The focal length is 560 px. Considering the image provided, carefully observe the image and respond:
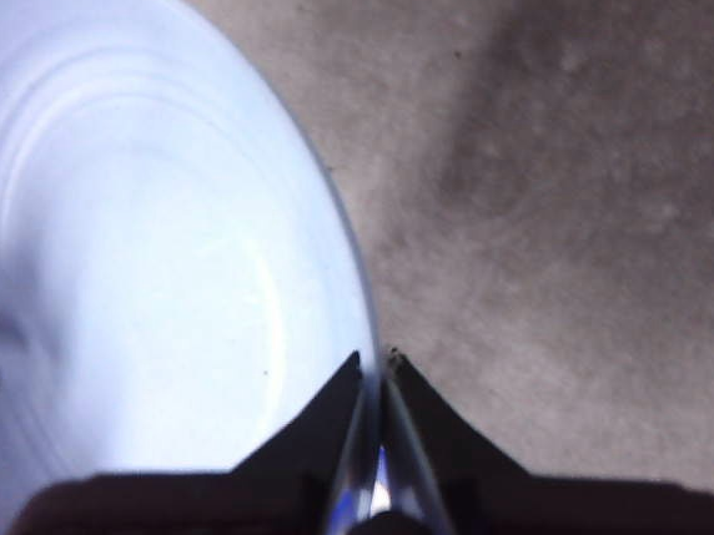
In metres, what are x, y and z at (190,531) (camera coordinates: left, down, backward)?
(0.016, 0.025, -0.054)

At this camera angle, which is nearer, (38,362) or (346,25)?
(38,362)

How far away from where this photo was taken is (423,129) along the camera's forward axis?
14.01 inches

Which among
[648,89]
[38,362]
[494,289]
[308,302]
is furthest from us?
[494,289]

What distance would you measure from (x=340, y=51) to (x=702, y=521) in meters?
0.388

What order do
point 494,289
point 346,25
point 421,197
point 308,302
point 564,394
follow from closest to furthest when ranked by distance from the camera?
point 308,302
point 564,394
point 494,289
point 421,197
point 346,25

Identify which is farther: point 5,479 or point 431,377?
point 431,377

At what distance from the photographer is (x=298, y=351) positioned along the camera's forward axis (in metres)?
0.164

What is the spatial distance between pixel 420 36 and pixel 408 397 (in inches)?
11.93

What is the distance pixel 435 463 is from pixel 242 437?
10.3cm

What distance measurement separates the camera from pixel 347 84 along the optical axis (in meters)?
0.393

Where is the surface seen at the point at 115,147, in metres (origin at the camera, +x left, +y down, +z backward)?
(0.075, -0.037, -0.178)

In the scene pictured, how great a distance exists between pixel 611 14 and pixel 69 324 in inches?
11.26

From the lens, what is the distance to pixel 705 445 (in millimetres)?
266

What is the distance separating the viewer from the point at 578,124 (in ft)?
0.969

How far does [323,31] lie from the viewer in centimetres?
40.5

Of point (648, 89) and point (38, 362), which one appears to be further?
point (648, 89)

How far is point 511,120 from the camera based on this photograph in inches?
12.55

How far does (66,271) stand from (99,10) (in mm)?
87

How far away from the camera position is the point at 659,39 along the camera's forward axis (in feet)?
0.884

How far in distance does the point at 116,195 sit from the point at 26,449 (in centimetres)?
10.2

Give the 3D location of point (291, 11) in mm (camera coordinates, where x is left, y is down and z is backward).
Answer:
(49, -193, -424)

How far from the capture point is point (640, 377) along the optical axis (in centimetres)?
28.3
